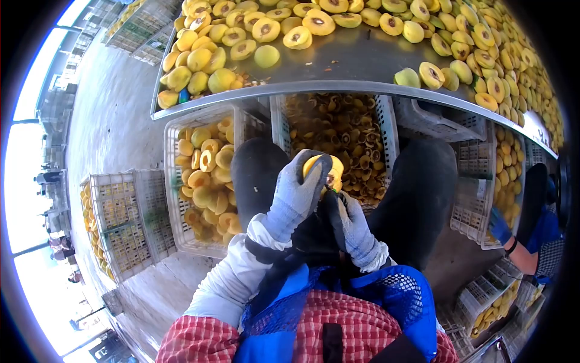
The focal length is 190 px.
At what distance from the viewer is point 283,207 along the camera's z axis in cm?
25.5

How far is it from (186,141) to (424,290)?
0.764 m

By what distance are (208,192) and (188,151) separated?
183 millimetres

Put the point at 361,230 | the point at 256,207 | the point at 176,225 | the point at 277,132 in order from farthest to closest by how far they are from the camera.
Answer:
the point at 176,225, the point at 277,132, the point at 256,207, the point at 361,230

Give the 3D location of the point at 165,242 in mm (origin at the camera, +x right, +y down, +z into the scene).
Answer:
(-675, 297, 824)

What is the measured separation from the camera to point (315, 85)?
30.1 centimetres

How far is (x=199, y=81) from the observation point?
369mm

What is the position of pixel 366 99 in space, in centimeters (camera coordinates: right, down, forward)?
(26.9, -30.4, 54.7)

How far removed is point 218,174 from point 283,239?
14.91 inches

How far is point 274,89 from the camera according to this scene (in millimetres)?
324

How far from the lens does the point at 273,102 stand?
0.502m

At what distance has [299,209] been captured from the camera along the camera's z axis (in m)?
0.250

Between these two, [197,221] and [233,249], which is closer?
[233,249]

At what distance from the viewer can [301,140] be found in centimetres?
63.6

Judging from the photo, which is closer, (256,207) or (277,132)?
(256,207)

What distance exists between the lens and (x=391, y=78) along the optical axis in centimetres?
32.4

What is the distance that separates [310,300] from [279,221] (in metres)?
0.142

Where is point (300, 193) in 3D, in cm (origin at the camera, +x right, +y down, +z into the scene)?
(1.7, 0.7, 24.8)

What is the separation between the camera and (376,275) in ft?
0.787

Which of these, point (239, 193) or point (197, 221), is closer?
point (239, 193)

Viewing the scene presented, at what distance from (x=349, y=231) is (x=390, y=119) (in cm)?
37.1

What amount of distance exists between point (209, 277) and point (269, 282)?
121 millimetres

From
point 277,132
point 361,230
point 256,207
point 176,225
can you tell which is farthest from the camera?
point 176,225
